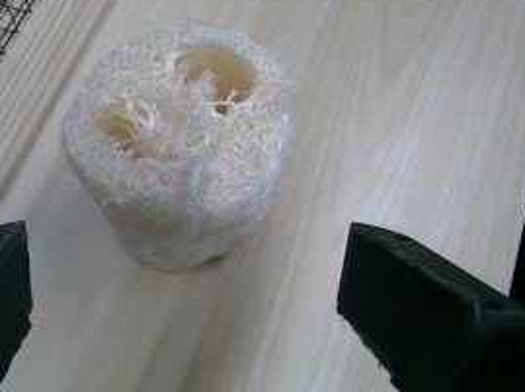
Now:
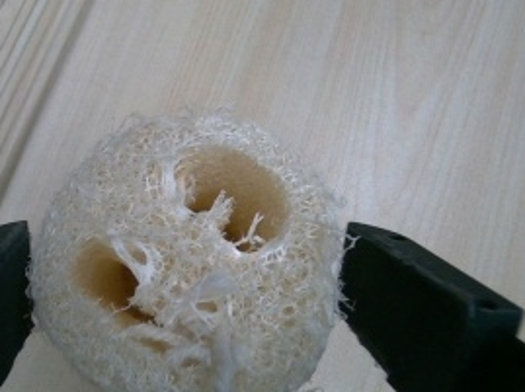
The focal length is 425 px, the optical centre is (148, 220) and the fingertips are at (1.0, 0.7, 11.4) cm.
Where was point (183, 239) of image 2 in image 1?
[176, 100]
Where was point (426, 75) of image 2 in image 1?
[408, 46]
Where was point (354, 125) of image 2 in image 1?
[342, 85]
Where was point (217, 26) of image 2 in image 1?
[227, 3]
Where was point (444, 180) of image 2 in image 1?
[420, 129]
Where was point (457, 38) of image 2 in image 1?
[437, 17]
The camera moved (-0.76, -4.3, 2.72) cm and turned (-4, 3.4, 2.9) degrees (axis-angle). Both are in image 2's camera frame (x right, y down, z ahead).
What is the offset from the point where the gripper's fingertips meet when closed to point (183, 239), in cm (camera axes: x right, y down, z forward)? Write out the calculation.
Match in image 1: (176, 100)
Lens distortion: small
Corrected for the turn = (176, 100) rotated by (4, -3.4, -2.9) degrees = (144, 67)
Disparity in y = 67 - 239 = -172 px
Pixels from centre = 67 - 220 = -153 px
Depth = (focal length × move down - pixels from centre × move ahead) / disparity = (425 × (-4.3) - (-153) × 2.72) / (-172) = (-1827.5 - (-416.16)) / (-172) = -1411.34 / (-172) = 8.2 cm
Right of the camera = (x - centre x) × depth / focal length = (183 - 148) × 8.2 / 425 = 0.7 cm
Down from the camera = (y - centre y) × depth / focal length = (239 - 220) × 8.2 / 425 = 0.4 cm
Offset = (right, down, depth) - fingertips = (0.7, 0.4, 8.2) - (1.0, 0.7, 11.4) = (-0.3, -0.3, -3.2) cm
Is that point where the fingertips would close? maybe
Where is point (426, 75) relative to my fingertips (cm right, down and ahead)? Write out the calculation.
Match in image 1: (408, 46)
Lens distortion: small
Corrected for the turn = (408, 46) rotated by (4, -3.4, -2.9) degrees = (372, 4)
Disparity in y = 4 - 75 = -71 px
Pixels from centre = 4 - 220 = -216 px
Depth = (focal length × move down - pixels from centre × move ahead) / disparity = (425 × (-4.3) - (-216) × 2.72) / (-71) = (-1827.5 - (-587.52)) / (-71) = -1239.98 / (-71) = 17.5 cm
Right of the camera ≈ 11.6 cm
Down from the camera ≈ -6.1 cm
Offset = (right, down, depth) - fingertips = (11.6, -6.1, 17.5) - (1.0, 0.7, 11.4) = (10.6, -6.8, 6.1) cm
Is that point where the fingertips would close? no
